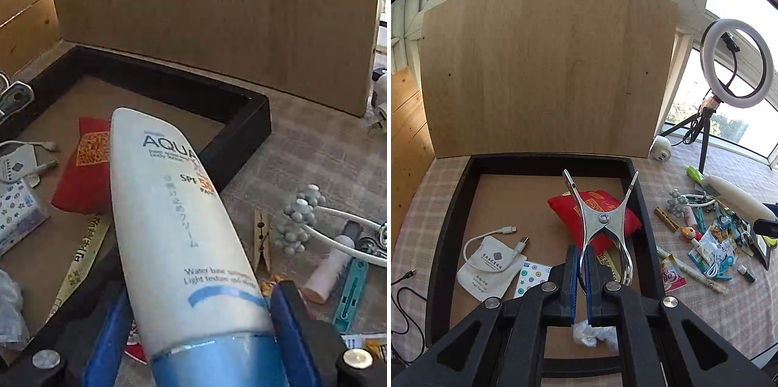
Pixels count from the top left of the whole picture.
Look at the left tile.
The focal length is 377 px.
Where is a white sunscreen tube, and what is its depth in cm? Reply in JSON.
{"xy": [176, 222], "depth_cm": 11.2}
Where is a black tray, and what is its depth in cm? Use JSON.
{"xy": [249, 116], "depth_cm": 33.1}
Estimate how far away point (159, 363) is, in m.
0.098
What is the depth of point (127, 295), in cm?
11.3
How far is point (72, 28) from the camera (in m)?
0.593
